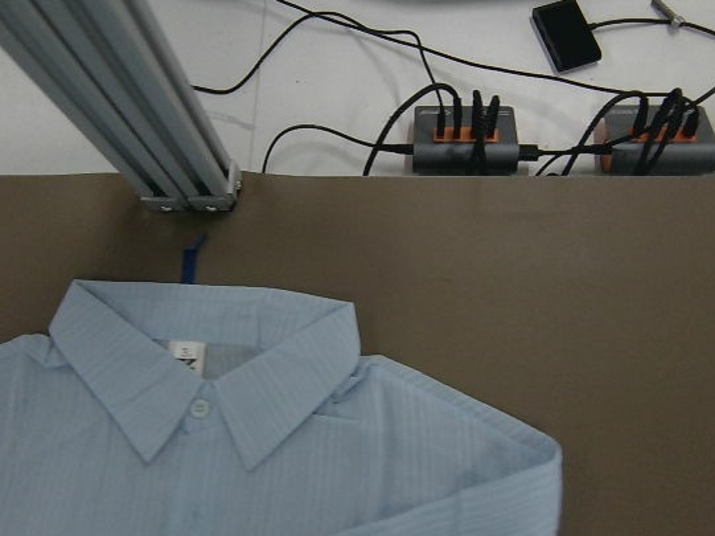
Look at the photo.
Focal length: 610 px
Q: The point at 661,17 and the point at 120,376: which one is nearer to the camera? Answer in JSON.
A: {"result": "point at 120,376"}
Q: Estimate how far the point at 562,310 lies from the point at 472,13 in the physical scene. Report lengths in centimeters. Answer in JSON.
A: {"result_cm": 34.5}
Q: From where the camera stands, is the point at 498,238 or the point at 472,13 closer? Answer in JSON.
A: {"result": "point at 498,238"}
